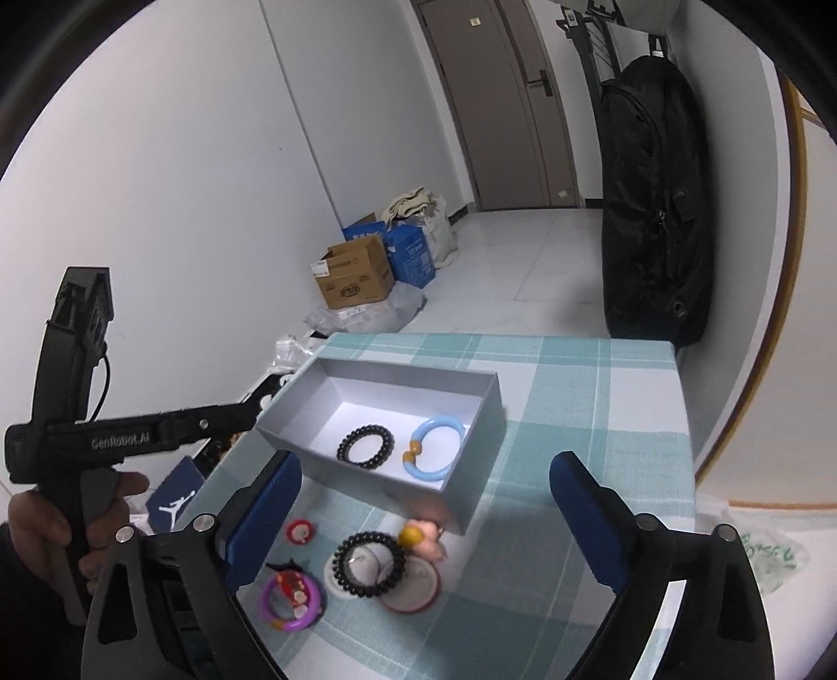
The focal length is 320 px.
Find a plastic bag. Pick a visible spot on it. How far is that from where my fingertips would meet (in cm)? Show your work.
Where the fingertips would meet: at (430, 451), depth: about 12.9 cm
Plastic bag: at (391, 315), depth: about 120.6 cm
Forward = object depth - fingertip depth = 120.6 - 12.9 = 107.7 cm
Right of the fingertips: about -13.9 cm
Down from the fingertips: about -21.5 cm
Straight-line distance = sqrt(forward^2 + right^2 + down^2) = sqrt(107.7^2 + (-13.9)^2 + (-21.5)^2) = 110.7 cm
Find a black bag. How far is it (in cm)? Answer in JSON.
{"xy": [658, 225], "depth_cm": 28.5}
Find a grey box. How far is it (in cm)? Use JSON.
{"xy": [335, 397], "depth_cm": 32.7}
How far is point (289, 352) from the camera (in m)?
1.12
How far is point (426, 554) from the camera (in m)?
0.18
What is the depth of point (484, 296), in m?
1.30
